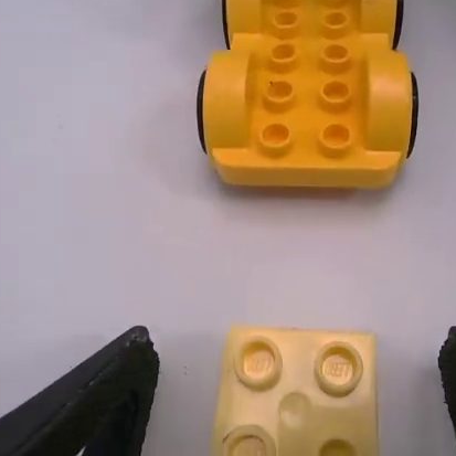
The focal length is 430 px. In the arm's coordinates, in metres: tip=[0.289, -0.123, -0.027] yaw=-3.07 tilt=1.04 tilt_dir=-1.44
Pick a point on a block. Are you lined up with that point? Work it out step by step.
Block: at (297, 395)
Going straight down, the gripper lands at: (295, 351)
Offset right in the picture ≈ 0.001 m
Offset up in the picture ≈ -0.010 m
Picture right, in the arm's axes = (cos(yaw), sin(yaw)) = (cos(-3.07), sin(-3.07)) = (-0.997, -0.072)
Picture up, in the arm's axes = (-sin(yaw), cos(yaw)) = (0.072, -0.997)
Move = offset right × picture right + offset up × picture up = 0.001 × (-0.997, -0.072) + (-0.010) × (0.072, -0.997) = (-0.002, 0.010) m
Target = tip + move = (0.289, -0.123) + (-0.002, 0.010) = (0.287, -0.113) m
Length of the move = √((-0.002)² + 0.010²) = 0.010 m
Lined up (within 0.02 m)? 0.010 < 0.02, so yes
